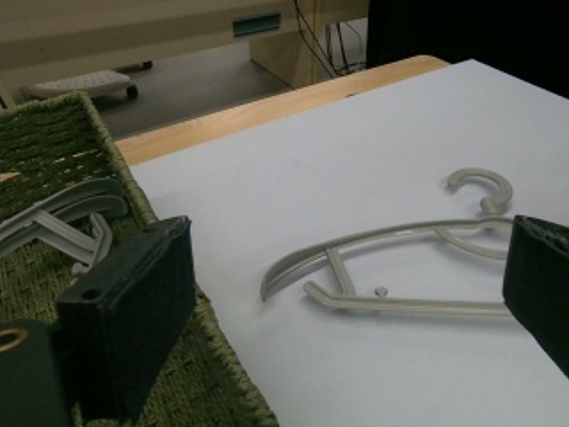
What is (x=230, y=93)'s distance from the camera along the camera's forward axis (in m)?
1.838

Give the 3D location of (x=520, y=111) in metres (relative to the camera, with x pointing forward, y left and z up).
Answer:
(0.531, -0.340, 0.148)

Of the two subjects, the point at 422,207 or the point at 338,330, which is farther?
the point at 422,207

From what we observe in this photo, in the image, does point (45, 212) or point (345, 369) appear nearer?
point (345, 369)

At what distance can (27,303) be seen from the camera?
11.70 inches

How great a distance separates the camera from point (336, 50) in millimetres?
1873

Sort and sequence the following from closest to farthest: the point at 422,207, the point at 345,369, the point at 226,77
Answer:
the point at 345,369
the point at 422,207
the point at 226,77

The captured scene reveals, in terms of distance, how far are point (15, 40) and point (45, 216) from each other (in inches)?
45.31

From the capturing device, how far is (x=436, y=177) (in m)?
0.419

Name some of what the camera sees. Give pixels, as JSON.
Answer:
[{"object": "hanger", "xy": [393, 267]}]

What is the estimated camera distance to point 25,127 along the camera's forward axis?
0.298 metres

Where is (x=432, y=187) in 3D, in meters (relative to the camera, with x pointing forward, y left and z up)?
(0.404, -0.160, 0.028)

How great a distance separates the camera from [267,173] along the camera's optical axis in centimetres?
42.3

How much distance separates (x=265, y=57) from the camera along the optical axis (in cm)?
202.8

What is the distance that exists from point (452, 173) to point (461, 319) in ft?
0.617

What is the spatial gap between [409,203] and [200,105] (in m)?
1.527

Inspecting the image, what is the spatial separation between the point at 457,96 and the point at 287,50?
56.89 inches

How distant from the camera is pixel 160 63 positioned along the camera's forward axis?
6.890 ft
